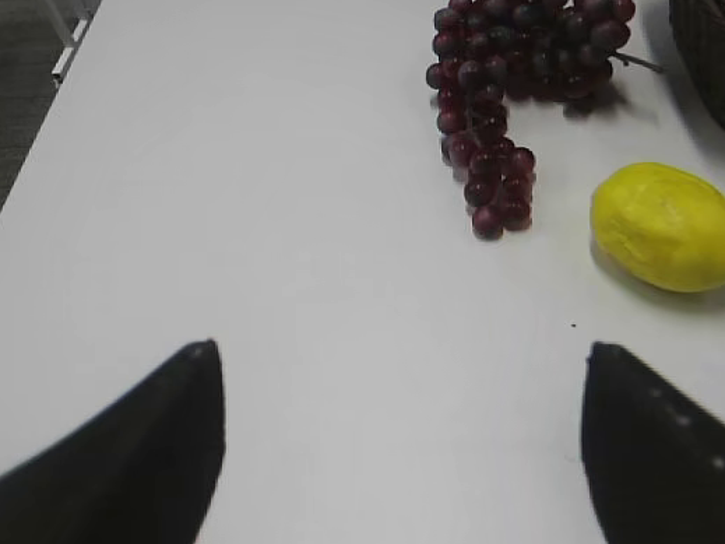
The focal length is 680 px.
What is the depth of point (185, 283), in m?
0.402
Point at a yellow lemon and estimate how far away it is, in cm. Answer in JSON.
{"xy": [668, 228], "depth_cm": 35.2}
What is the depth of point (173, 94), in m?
0.509
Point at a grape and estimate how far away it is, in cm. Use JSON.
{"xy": [518, 67], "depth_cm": 47.2}
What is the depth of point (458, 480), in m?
0.328
